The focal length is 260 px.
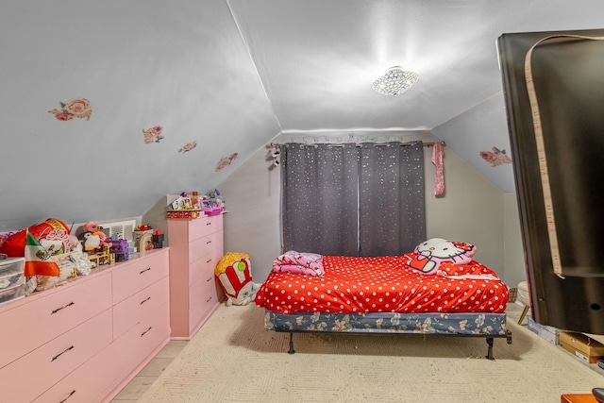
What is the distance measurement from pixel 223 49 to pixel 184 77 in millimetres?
300

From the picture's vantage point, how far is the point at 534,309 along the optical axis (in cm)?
54

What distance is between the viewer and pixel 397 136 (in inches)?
147

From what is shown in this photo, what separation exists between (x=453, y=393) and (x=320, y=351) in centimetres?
108

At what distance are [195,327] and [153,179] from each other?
63.7 inches

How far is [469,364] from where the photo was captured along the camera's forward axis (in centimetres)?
224

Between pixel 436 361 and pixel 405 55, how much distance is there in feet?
8.17

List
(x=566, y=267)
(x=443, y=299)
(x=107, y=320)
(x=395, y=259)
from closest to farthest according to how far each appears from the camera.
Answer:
1. (x=566, y=267)
2. (x=107, y=320)
3. (x=443, y=299)
4. (x=395, y=259)

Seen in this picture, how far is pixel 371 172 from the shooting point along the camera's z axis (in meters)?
3.67

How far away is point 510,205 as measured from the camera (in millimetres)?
3566

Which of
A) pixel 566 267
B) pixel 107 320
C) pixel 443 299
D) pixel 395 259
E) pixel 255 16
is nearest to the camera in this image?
pixel 566 267

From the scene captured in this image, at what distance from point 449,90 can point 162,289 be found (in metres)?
3.27

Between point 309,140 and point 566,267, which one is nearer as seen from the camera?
point 566,267

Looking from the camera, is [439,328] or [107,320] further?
[439,328]

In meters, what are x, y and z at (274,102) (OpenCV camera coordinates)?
(-0.28, -1.00, 2.62)

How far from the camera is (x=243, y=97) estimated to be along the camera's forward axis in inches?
88.4

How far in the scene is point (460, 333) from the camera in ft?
7.50

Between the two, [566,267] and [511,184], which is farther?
[511,184]

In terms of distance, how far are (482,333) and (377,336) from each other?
91cm

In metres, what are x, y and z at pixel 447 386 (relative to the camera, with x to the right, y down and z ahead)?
(1.12, 1.41, 1.99)

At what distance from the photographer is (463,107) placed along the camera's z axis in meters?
2.76

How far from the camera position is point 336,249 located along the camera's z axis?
372 centimetres

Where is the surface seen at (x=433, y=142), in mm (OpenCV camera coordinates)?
(1861, -840, 3680)
